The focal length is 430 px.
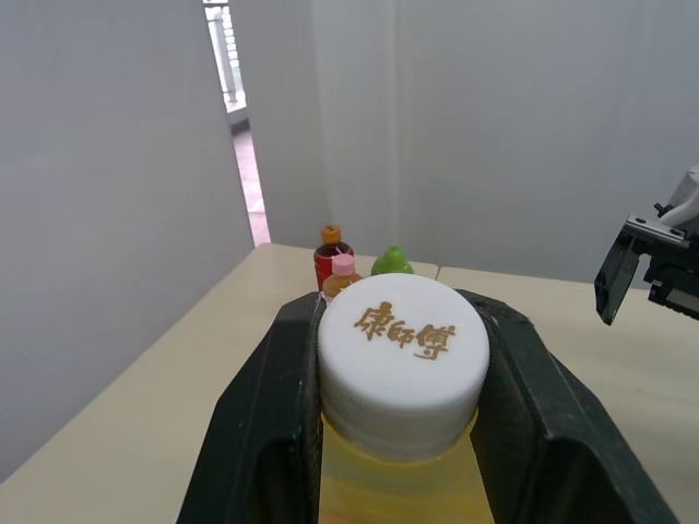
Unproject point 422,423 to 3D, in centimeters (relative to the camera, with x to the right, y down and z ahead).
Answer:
(1.1, 2.5, 6.7)

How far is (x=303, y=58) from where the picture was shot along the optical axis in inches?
33.66

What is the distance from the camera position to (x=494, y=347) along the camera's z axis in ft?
0.241

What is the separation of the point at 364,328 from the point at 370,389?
0.041 ft

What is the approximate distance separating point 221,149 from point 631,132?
2.742 ft

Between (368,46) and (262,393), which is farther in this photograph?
(368,46)

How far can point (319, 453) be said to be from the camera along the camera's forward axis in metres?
0.073

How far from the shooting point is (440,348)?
7.3cm

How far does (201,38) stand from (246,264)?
0.445m

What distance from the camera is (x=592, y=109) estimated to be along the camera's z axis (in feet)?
2.772

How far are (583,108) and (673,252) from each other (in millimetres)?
752

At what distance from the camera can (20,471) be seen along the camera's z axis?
51.0 cm

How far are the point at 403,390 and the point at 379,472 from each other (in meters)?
0.026

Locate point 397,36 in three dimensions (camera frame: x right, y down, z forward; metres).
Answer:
(0.093, -0.479, 0.898)

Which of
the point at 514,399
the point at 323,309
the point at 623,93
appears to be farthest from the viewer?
the point at 623,93

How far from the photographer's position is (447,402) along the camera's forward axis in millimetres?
66

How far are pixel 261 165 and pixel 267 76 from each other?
0.205 meters

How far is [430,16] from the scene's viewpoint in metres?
0.852

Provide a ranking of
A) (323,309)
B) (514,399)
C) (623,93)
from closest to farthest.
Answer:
(514,399) → (323,309) → (623,93)

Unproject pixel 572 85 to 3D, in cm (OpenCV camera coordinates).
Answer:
(43.4, -35.1, 83.7)

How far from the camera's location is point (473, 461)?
8.4 centimetres

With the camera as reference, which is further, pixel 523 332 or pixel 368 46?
pixel 368 46

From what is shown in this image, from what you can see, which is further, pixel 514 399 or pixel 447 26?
pixel 447 26
